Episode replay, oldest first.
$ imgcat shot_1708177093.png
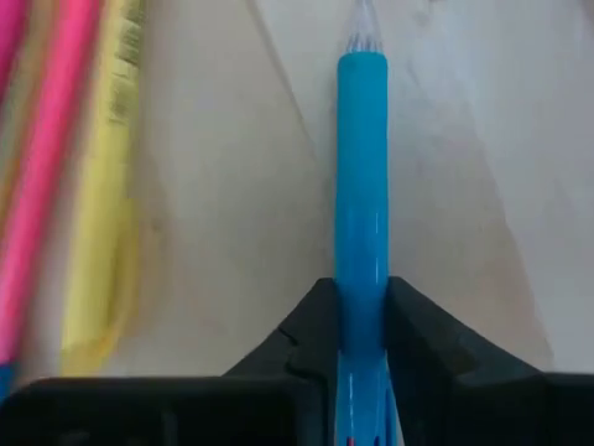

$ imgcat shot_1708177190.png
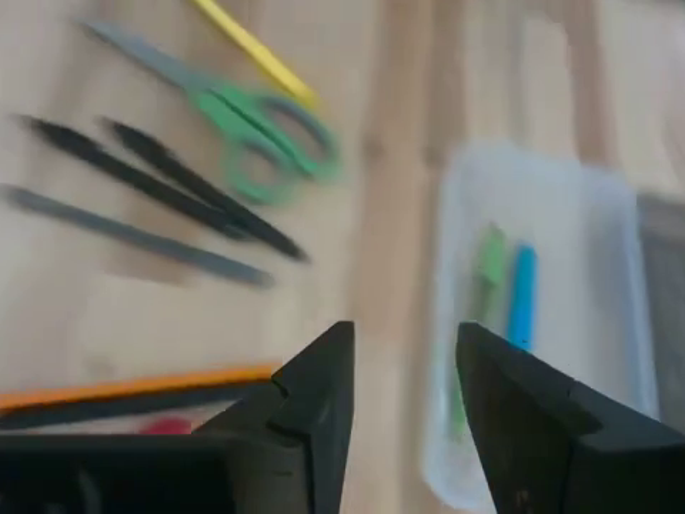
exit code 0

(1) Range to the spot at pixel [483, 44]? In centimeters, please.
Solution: 37.7 cm
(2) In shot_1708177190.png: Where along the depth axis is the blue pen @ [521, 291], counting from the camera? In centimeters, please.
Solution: 28.7 cm
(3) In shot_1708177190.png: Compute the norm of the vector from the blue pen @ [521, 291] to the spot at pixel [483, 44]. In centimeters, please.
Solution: 21.7 cm
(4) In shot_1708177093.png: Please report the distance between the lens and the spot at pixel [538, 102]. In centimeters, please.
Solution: 10.6 cm
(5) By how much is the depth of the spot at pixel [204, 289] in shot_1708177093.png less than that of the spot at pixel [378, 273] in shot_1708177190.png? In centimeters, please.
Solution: 17.1 cm
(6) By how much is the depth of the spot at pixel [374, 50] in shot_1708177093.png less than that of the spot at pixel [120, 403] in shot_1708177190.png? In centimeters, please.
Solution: 12.1 cm
